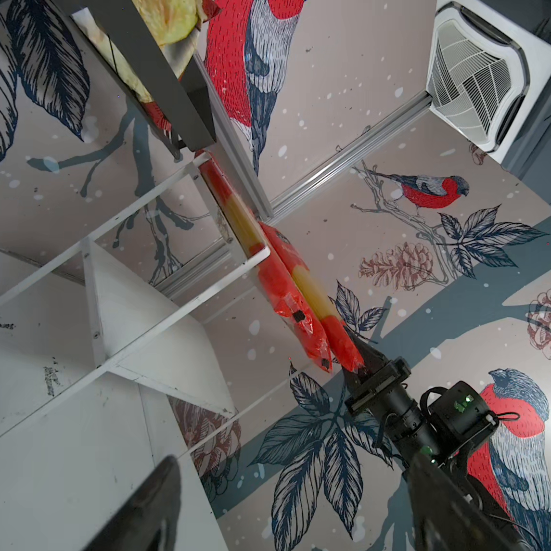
(1) Estimate the straight-line distance from the gripper tips to the red packets at <283, 279>. A rough figure will do.
Solution: 24 cm
